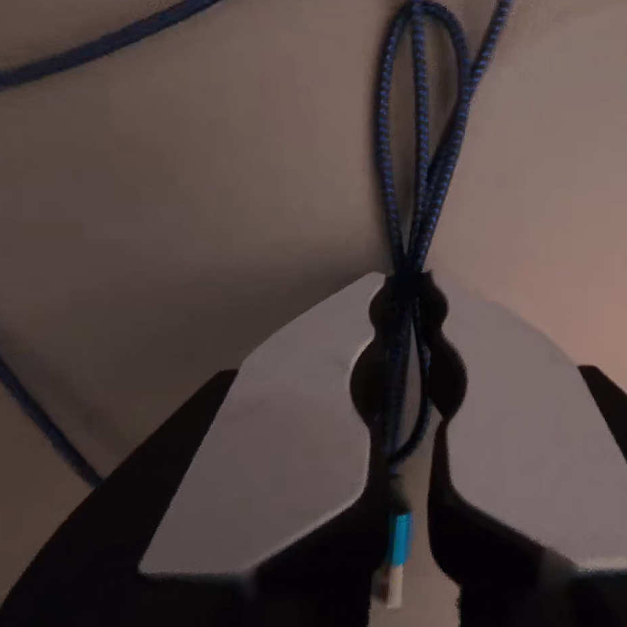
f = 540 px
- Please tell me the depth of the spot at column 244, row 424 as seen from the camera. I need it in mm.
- About 88 mm
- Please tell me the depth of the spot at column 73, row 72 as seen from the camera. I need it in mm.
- About 154 mm
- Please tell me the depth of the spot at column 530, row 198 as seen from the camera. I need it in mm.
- About 144 mm
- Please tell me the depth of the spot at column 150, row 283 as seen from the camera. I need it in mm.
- About 159 mm
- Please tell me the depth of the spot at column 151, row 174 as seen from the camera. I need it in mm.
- About 155 mm
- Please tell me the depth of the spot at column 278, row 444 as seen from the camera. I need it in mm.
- About 83 mm
